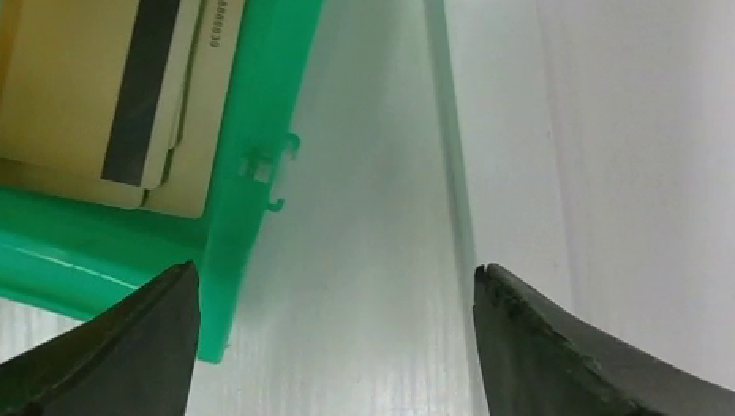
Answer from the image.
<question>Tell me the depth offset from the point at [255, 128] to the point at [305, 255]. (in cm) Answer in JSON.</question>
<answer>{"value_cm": 7.2}</answer>
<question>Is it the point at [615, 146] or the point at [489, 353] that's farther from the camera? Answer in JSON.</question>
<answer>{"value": "point at [615, 146]"}</answer>
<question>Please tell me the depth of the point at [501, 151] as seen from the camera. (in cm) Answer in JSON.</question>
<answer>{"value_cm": 21.4}</answer>
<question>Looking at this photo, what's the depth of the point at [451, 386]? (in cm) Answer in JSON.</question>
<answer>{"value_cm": 23.1}</answer>
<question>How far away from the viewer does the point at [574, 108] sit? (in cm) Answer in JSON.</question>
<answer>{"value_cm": 23.7}</answer>
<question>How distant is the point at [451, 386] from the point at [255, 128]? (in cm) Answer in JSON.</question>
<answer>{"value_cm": 12.2}</answer>
